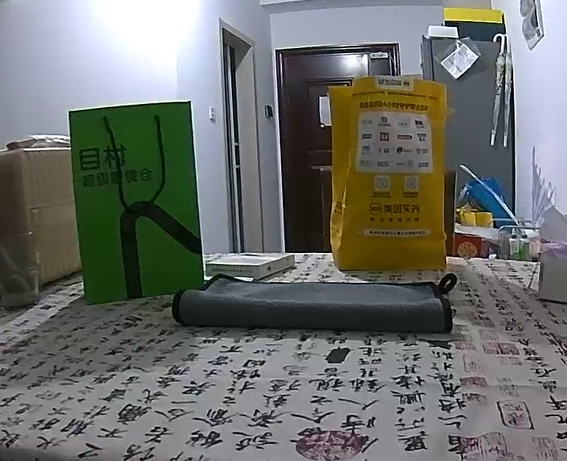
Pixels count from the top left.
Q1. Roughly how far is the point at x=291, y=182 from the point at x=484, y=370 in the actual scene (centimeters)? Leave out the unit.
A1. 480.7

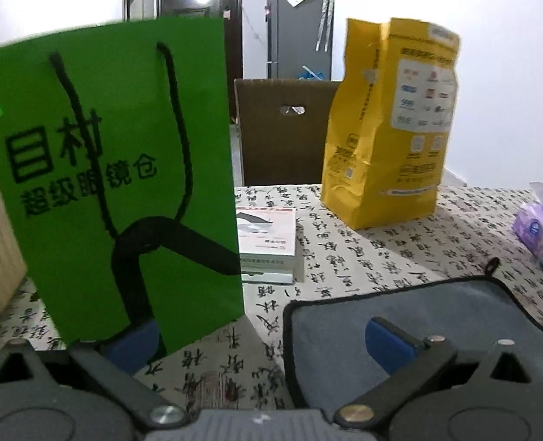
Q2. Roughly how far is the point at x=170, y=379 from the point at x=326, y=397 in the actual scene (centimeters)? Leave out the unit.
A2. 12.9

